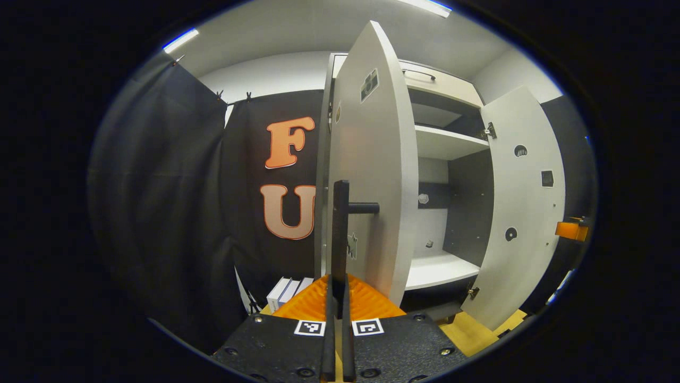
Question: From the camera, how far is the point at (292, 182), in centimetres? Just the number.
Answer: 82.4

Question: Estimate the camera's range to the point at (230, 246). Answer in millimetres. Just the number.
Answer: 800

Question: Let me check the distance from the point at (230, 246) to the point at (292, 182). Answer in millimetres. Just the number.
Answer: 574

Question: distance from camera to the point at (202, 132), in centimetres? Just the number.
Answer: 62.3

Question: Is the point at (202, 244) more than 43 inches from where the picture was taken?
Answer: No.

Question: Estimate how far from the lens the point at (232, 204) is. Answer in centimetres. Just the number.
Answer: 81.1

